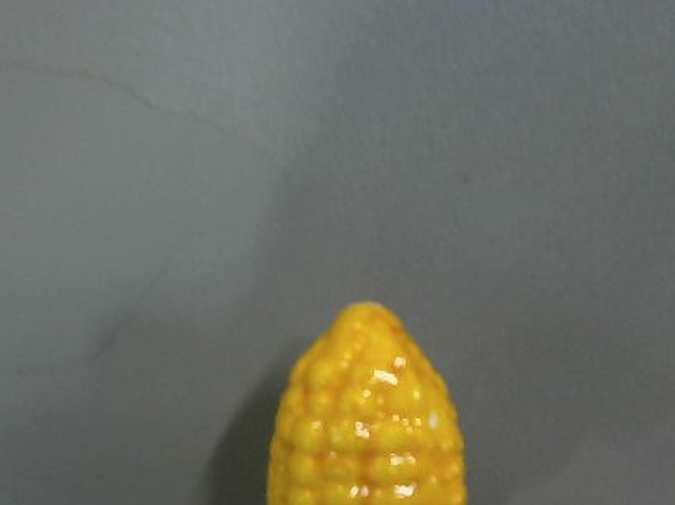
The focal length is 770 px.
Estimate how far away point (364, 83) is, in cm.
16.9
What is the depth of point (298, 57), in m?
0.168
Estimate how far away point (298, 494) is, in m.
0.130
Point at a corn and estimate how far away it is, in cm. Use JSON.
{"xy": [366, 459], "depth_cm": 12.6}
